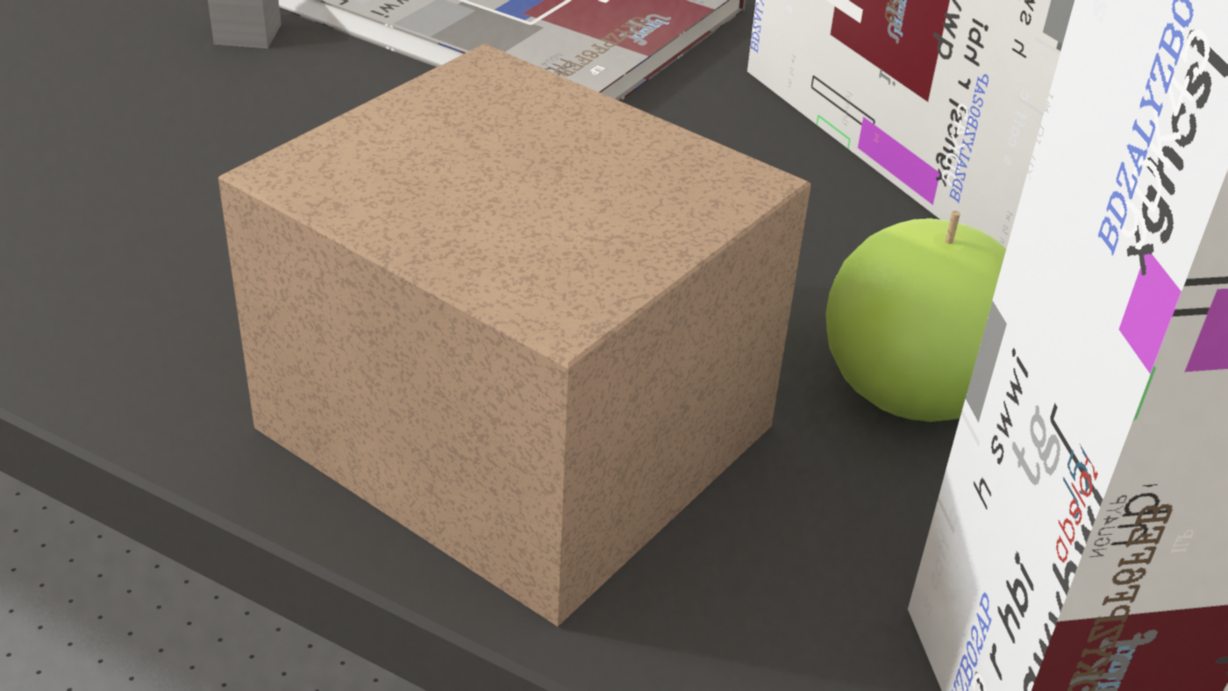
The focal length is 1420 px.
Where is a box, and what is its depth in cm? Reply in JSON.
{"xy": [514, 315], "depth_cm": 32.8}
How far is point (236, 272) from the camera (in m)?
0.385
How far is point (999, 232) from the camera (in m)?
0.505
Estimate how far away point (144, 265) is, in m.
0.484
